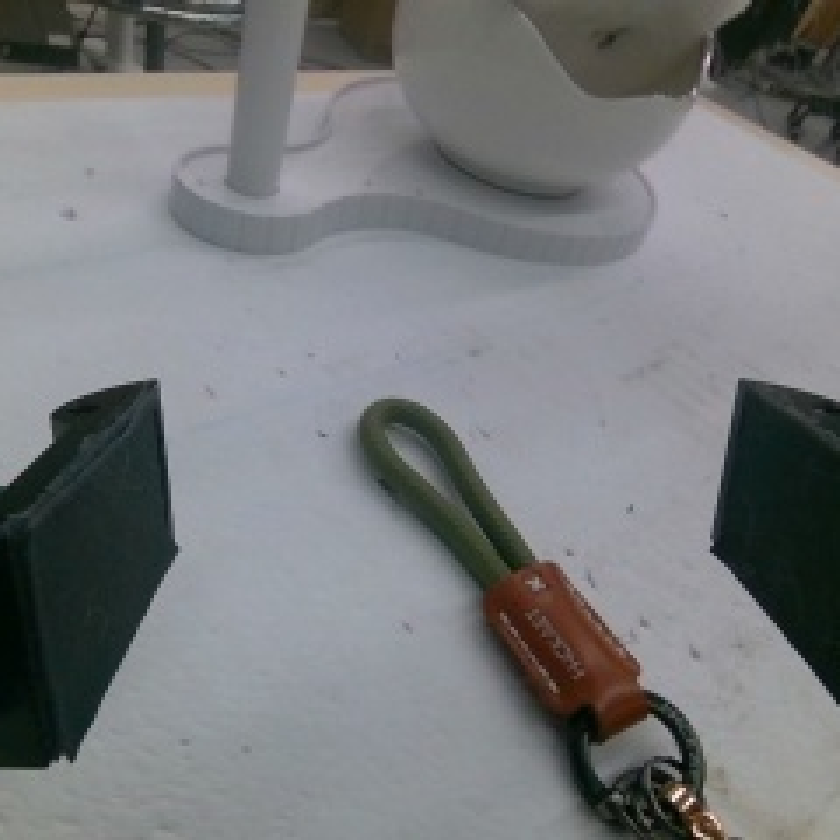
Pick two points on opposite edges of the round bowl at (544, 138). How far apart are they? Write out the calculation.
Actual size ≈ 11.9 cm
Opposite edges: (400, 74), (678, 128)
Size in pixels = √((678 - 400)² + (128 - 74)²) = 283 px
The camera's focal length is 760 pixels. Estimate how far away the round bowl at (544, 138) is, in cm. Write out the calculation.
Depth = focal length × actual size / size in pixels = 760 × 11.9 / 283 = 32.0 cm
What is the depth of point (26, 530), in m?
0.07
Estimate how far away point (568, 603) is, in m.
0.17
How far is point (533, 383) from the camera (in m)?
0.26
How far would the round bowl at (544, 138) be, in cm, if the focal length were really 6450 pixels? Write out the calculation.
Depth = focal length × actual size / size in pixels = 6450 × 11.9 / 283 = 271.2 cm
